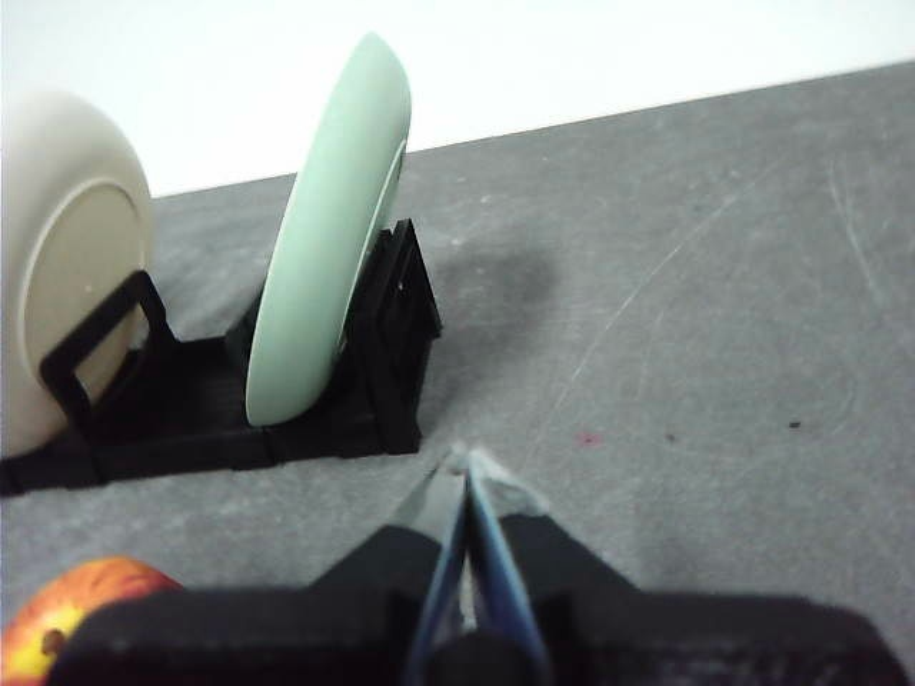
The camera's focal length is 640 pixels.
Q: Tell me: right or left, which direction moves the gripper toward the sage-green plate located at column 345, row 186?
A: left
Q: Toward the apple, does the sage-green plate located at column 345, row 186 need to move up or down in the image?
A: down
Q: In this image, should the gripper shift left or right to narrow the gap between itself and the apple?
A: left
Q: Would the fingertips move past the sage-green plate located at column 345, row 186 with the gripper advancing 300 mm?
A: Yes
